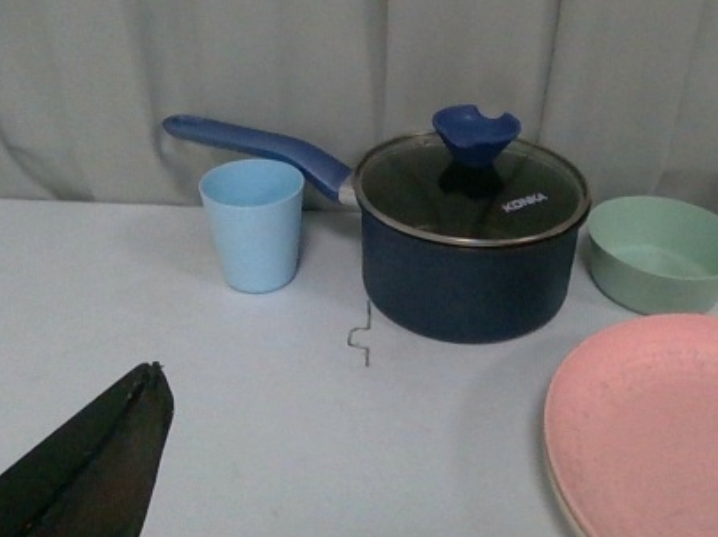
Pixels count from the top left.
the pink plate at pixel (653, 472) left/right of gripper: right
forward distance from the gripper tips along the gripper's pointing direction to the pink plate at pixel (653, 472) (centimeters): 19
